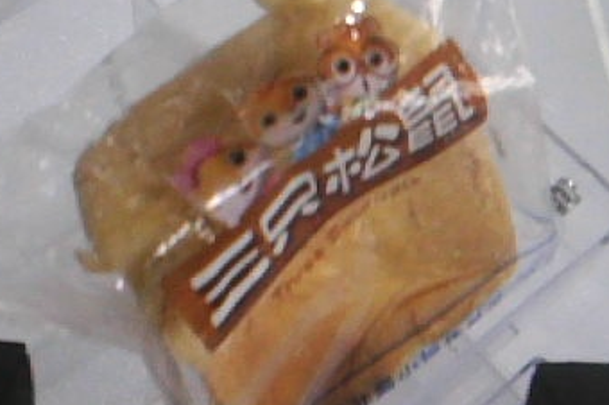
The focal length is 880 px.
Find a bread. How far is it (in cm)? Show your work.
Location: (310, 298)
Opposite edges: (156, 323), (464, 61)
Apparent span = √((464 - 156)² + (323 - 61)²) = 404 px
Physical span ≈ 6.8 cm
Depth = focal length × physical span / apparent span = 880 × 6.8 / 404 = 14.8 cm
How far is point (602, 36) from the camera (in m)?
0.377
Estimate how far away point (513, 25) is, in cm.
38.0
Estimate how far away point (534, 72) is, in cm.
36.9
